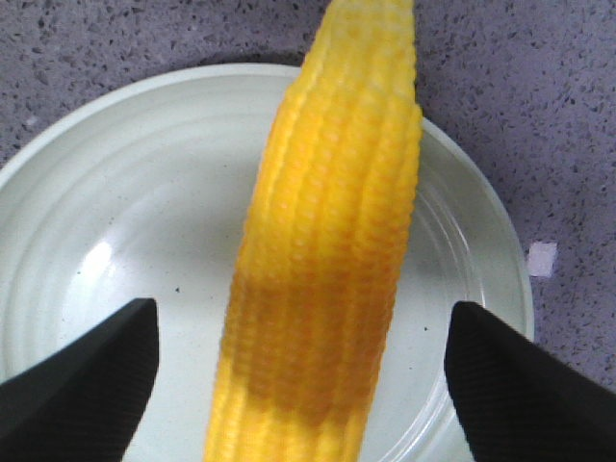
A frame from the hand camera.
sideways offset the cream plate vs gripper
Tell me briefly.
Roughly 2.4 inches to the left.
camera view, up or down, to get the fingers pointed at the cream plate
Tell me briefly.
That's a move up.
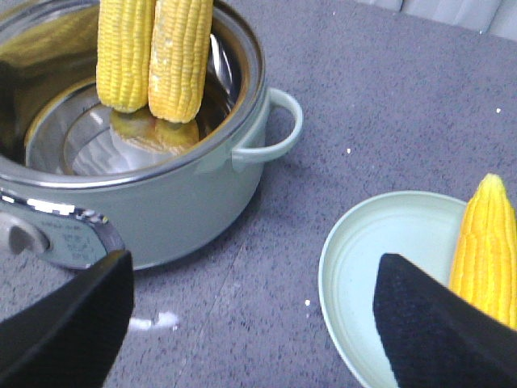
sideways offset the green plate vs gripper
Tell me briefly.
Roughly 5.7 inches to the right.
